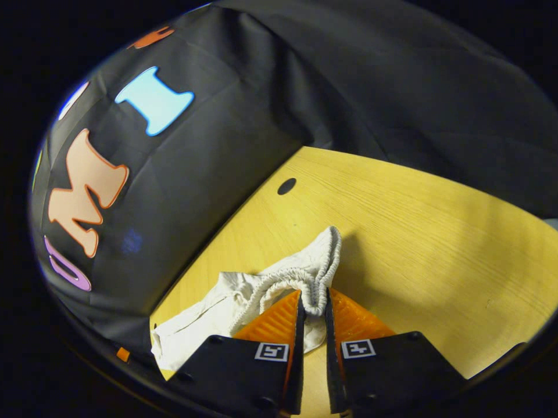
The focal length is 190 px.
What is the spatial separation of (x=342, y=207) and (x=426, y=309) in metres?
0.222

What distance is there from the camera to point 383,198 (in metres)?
0.247

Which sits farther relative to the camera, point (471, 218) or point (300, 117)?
point (300, 117)

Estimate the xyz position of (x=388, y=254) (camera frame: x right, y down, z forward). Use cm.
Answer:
(12.7, 6.2, 18.6)

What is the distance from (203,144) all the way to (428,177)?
0.546 metres

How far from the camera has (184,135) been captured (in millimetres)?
452

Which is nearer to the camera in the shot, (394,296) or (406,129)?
(394,296)

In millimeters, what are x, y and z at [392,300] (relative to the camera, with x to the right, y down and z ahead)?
(113, 109, 144)

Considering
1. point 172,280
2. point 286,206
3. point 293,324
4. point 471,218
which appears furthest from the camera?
point 172,280

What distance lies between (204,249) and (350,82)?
780mm

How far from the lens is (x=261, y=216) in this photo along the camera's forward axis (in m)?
0.461

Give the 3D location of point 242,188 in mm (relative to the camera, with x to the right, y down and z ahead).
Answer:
(-117, -72, 583)

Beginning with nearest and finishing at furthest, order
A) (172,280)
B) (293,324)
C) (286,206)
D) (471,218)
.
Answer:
1. (293,324)
2. (471,218)
3. (286,206)
4. (172,280)

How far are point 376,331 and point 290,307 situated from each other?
59 millimetres

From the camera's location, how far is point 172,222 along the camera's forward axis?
0.529 meters

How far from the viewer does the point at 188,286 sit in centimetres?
50.9

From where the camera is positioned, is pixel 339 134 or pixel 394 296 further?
pixel 339 134

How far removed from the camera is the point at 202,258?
55.4 centimetres

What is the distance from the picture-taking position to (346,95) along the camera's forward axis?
1.582 feet

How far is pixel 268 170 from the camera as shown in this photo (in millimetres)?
593

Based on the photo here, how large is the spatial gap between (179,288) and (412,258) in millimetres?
699

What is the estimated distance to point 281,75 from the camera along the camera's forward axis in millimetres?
477

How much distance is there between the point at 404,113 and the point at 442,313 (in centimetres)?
56.5
